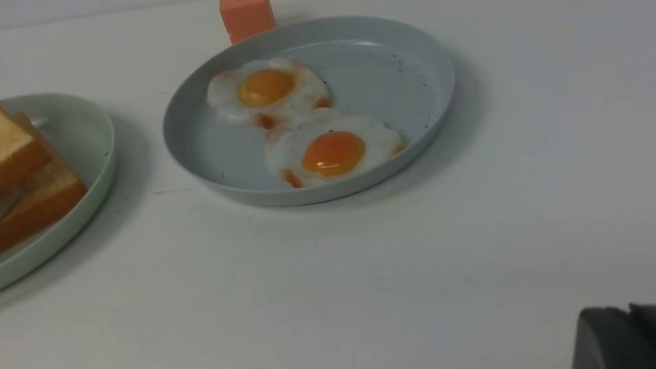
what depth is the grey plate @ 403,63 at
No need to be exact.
0.43 metres
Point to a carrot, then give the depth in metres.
carrot not found
